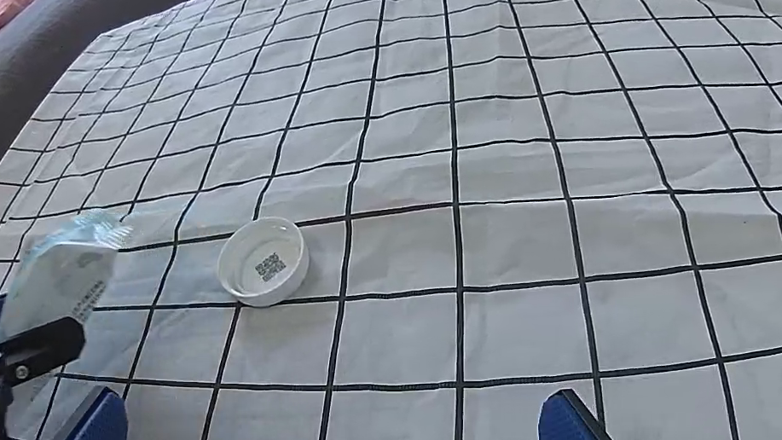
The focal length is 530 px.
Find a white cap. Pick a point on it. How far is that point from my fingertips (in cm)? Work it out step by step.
Where the fingertips would meet: pixel (338, 391), depth: about 12.9 cm
White cap: pixel (264, 263), depth: about 23.3 cm
Forward = object depth - fingertip depth = 23.3 - 12.9 = 10.4 cm
Right of the fingertips: about -3.2 cm
Down from the fingertips: about -2.9 cm
Total distance = sqrt(forward^2 + right^2 + down^2) = sqrt(10.4^2 + (-3.2)^2 + (-2.9)^2) = 11.3 cm
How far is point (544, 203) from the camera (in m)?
0.202
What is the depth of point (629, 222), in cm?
18.4
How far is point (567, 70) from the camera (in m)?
0.257
